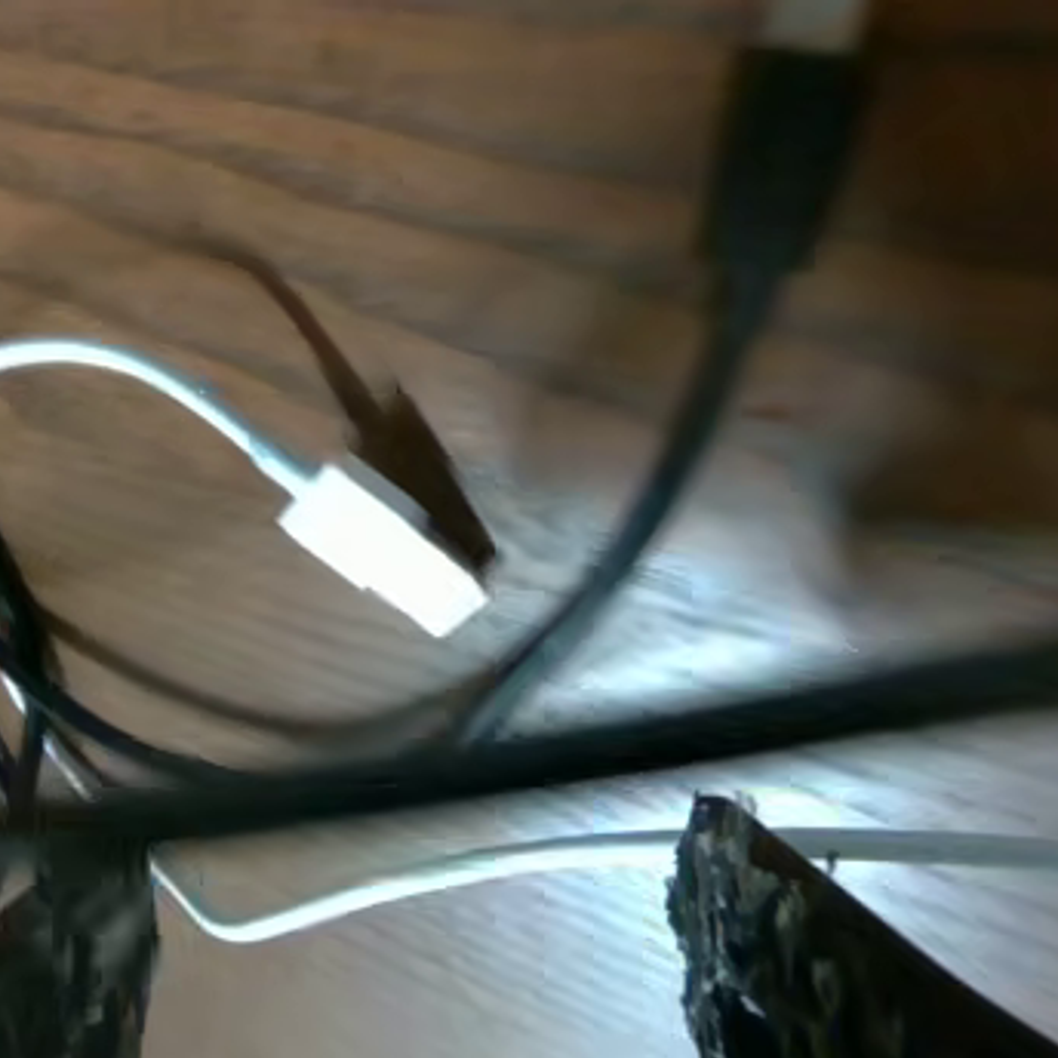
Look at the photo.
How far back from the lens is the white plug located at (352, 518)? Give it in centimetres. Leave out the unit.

13.0

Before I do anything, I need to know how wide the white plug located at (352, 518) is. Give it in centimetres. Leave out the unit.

1.3

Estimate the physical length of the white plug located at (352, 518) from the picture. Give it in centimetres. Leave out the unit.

2.8

